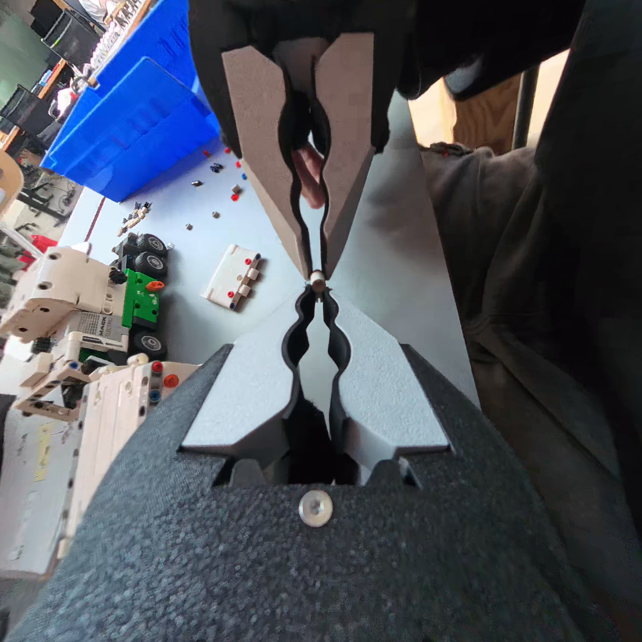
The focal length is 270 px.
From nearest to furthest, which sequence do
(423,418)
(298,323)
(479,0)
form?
(423,418)
(298,323)
(479,0)

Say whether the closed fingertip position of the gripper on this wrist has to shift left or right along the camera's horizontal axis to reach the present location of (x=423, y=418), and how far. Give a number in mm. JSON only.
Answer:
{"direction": "right", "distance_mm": 27}

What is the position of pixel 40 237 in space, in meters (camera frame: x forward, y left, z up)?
(3.108, 3.239, 0.959)

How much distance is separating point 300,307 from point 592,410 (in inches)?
8.66

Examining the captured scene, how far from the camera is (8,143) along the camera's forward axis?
3.16 metres

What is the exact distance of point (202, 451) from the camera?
0.06m

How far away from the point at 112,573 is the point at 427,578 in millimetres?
49

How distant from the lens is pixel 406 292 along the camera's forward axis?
0.16m

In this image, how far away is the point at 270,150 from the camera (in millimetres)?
122

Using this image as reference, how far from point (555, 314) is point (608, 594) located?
0.605ft

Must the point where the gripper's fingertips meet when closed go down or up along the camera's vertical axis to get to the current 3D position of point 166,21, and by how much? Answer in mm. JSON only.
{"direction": "up", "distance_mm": 446}

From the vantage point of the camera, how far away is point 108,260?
421 millimetres

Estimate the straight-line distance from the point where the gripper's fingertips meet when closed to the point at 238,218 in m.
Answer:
0.18

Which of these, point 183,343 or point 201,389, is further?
point 183,343

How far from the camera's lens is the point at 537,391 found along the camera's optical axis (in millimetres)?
214

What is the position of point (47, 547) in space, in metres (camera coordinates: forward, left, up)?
(0.228, 0.232, -0.192)

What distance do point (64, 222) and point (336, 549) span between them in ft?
17.29

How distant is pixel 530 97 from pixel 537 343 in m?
0.59

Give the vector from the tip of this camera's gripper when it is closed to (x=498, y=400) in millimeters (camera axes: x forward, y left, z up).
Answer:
(81, -154, -84)

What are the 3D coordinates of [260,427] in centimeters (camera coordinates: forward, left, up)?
(6.8, 1.5, -2.7)

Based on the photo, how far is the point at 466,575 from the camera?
4.2cm

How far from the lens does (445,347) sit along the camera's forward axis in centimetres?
14.2

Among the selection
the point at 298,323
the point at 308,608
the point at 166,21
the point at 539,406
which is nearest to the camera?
the point at 308,608

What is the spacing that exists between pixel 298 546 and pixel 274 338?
0.209ft

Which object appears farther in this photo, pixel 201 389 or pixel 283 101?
pixel 283 101

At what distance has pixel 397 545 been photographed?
0.04 metres

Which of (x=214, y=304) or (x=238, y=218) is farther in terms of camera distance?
(x=238, y=218)
